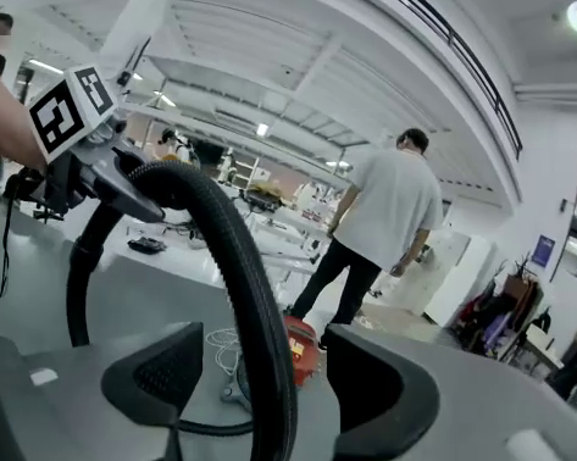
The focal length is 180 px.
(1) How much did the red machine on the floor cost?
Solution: The photo can't show what the red machine cost, so I can't tell.
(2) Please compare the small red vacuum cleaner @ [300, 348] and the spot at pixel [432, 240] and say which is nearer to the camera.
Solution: The small red vacuum cleaner @ [300, 348] is closer to the camera.
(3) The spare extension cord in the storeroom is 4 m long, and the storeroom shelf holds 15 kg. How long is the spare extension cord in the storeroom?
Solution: The spare extension cord is 4 m long.
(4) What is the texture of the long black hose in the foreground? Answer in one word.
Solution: Ridged
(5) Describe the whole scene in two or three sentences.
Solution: This is a tilted view of a large, bright indoor workspace with a high white ceiling and cluttered tables. A person in a loose light top and dark trousers stands facing away, near a red machine on the floor, while a black hose arches across the foreground. Clothes hang on a rack at the right, and a gripper with a marker cube is at the left.
